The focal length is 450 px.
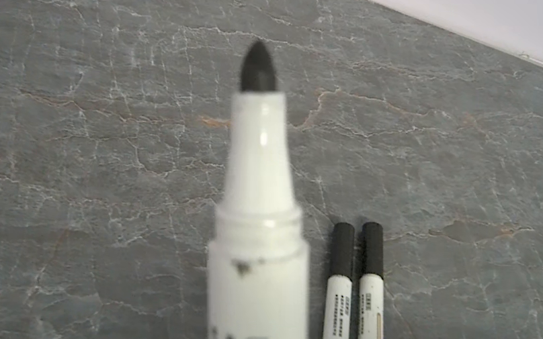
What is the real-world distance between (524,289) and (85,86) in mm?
322

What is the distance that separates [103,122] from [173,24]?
10.3cm

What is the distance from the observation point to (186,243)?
0.26 metres

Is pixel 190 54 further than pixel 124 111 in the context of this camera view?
Yes

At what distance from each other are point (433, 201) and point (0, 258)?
279mm

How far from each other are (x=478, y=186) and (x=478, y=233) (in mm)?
42

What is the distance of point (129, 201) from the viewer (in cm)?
25.6

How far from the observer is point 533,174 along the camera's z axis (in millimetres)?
391

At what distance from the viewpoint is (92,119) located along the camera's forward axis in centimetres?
27.4

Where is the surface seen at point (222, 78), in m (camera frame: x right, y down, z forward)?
(-0.036, -0.062, 0.328)

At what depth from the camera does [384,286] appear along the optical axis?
0.939 ft

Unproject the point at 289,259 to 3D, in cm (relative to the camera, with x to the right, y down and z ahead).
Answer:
(0.2, 1.1, 5.8)

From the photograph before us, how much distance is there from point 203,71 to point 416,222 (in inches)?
7.06

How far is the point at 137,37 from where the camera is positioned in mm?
320

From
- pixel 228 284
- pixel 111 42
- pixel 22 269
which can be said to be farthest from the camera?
pixel 111 42

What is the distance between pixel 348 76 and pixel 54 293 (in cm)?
26.3

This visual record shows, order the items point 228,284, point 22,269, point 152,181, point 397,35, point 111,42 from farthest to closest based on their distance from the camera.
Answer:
point 397,35 → point 111,42 → point 152,181 → point 22,269 → point 228,284

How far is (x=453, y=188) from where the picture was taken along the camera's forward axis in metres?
0.35

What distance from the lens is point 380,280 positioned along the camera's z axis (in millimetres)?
273

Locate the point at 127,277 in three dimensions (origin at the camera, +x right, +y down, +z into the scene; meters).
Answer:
(-0.076, 0.053, 0.235)

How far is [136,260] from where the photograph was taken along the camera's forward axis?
24.1 cm

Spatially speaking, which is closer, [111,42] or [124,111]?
[124,111]

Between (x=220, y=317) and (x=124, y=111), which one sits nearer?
(x=220, y=317)
